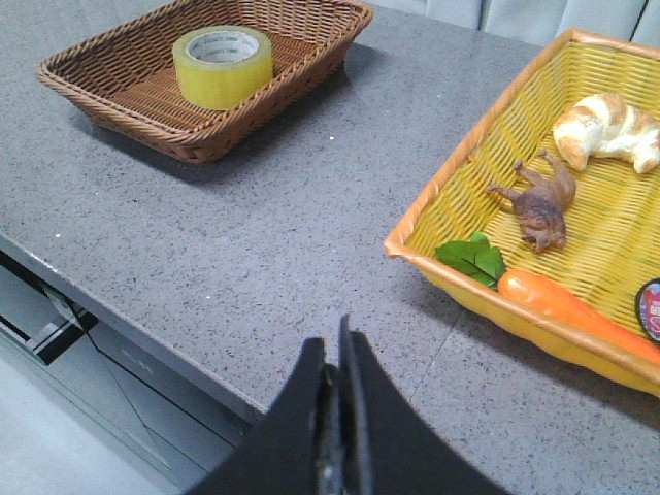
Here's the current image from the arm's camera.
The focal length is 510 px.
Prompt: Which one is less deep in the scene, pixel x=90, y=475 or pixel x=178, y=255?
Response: Pixel x=178, y=255

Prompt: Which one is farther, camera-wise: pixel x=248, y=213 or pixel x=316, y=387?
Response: Pixel x=248, y=213

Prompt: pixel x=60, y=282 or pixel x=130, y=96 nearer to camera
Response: Pixel x=60, y=282

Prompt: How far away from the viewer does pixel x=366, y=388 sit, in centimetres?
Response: Approx. 8.7 cm

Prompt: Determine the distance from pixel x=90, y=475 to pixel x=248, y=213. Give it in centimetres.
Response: Approx. 91.7 cm

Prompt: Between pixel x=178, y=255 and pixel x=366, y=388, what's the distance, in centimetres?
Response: Approx. 38.1 cm

